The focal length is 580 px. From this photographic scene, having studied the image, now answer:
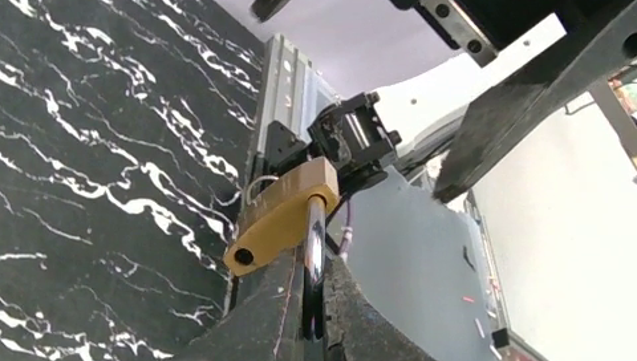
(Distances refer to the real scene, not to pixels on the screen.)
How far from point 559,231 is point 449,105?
248.0 centimetres

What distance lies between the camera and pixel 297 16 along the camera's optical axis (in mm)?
822

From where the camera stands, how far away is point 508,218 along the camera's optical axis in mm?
3023

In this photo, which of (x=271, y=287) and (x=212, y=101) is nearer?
(x=271, y=287)

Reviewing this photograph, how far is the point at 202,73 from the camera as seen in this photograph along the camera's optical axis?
65.3 centimetres

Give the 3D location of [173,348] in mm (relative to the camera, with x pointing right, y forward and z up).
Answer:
(-111, 435, -129)

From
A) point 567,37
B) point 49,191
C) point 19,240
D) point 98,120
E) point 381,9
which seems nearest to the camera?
point 567,37

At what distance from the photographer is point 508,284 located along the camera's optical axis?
281.9 cm

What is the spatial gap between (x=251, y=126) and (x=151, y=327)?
0.30 metres

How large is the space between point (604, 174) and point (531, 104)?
114.86 inches

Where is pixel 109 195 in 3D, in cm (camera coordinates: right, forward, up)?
(-16.8, 46.3, -1.3)

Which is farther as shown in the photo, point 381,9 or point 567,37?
point 381,9

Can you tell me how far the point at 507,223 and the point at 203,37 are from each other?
8.570ft

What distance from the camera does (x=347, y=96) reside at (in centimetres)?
91.9

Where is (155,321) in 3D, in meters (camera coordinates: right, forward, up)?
(-0.124, 0.434, -0.108)

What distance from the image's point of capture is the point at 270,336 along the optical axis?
0.09 meters

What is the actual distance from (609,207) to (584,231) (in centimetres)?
15.9

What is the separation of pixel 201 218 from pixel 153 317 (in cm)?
12.0

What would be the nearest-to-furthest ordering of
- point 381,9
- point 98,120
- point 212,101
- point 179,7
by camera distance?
point 98,120
point 212,101
point 179,7
point 381,9

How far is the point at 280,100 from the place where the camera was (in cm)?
75.5

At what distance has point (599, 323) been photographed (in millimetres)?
2425

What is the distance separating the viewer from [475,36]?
235 mm

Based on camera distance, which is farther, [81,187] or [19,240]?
[81,187]
